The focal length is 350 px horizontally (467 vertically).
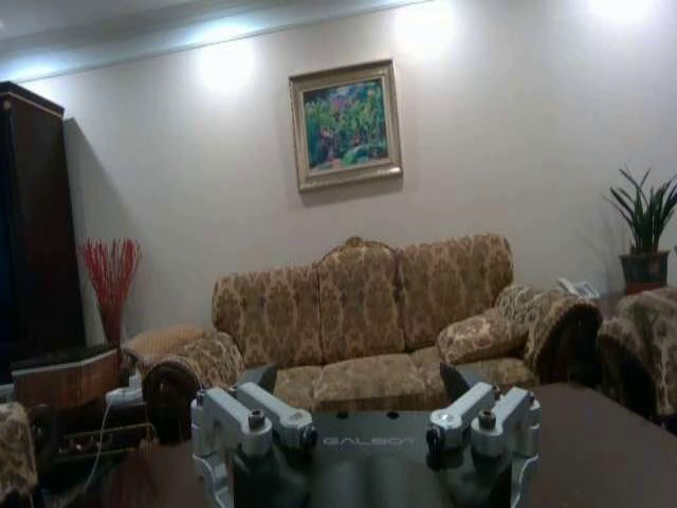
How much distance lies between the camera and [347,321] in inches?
89.68

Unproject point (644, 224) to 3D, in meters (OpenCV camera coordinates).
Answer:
(2.037, -0.180, 2.278)

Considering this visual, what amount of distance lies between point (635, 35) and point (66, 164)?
172.05 inches

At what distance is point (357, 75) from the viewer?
2.581m

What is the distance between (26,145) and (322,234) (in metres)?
2.118

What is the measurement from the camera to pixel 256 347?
2.280m

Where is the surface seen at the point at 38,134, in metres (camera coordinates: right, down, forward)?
(-2.193, -0.685, 2.480)

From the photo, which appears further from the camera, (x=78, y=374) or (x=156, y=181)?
(x=156, y=181)

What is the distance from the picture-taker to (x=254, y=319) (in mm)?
2322

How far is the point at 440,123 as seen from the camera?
102.00 inches

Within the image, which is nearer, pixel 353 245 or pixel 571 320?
pixel 571 320

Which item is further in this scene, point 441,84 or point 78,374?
point 441,84

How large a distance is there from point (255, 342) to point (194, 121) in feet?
4.612

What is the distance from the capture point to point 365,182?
262.5 centimetres

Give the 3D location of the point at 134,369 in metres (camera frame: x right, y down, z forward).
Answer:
(-1.331, 0.529, 2.209)

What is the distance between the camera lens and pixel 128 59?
2.699 metres

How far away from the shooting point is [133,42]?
8.842 ft

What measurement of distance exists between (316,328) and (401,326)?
0.559m

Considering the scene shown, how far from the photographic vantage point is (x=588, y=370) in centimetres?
163.9

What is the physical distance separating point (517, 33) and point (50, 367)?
11.422 ft

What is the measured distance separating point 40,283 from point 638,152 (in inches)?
173.13
